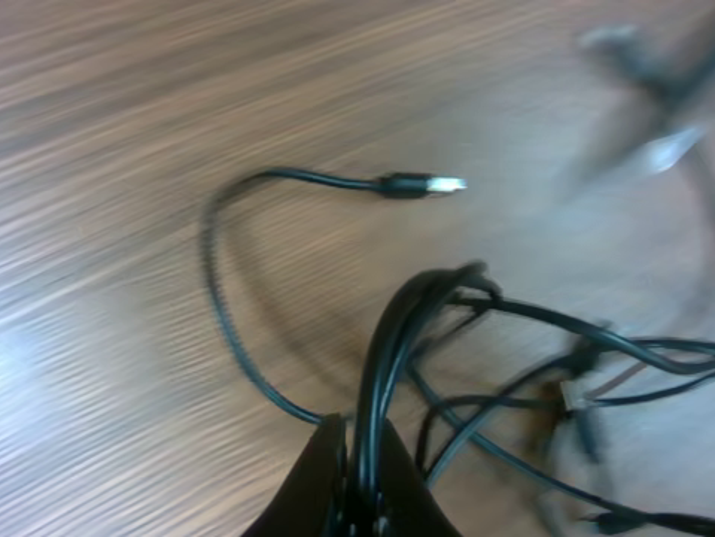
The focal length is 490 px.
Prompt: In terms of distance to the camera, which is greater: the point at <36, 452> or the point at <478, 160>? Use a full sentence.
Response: Of the point at <36, 452> and the point at <478, 160>, the more distant from the viewpoint is the point at <478, 160>.

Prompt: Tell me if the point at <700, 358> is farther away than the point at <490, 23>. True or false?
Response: True.

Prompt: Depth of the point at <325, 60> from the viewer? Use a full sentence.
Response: The point at <325, 60> lies at roughly 180 millimetres from the camera.

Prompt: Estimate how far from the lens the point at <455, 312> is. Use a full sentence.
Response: In camera coordinates, the point at <455, 312> has a depth of 198 millimetres.

